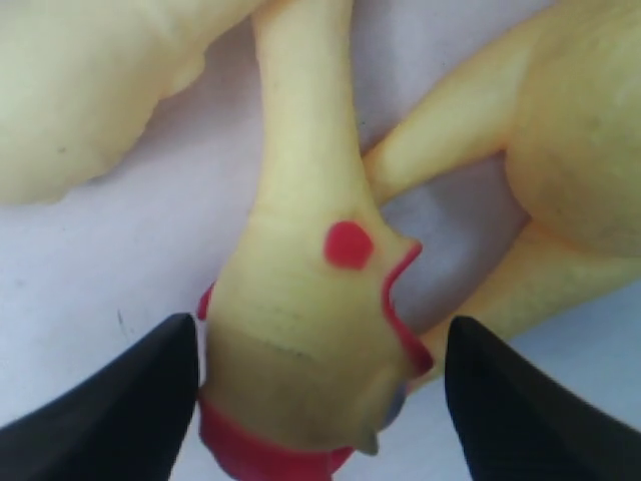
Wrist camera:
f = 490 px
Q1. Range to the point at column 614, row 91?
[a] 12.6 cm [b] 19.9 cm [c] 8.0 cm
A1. a

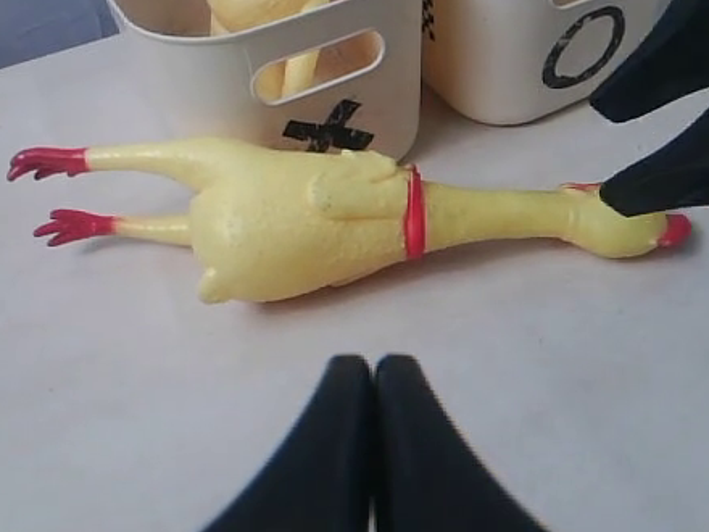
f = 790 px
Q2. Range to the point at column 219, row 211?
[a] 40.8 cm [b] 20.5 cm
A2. a

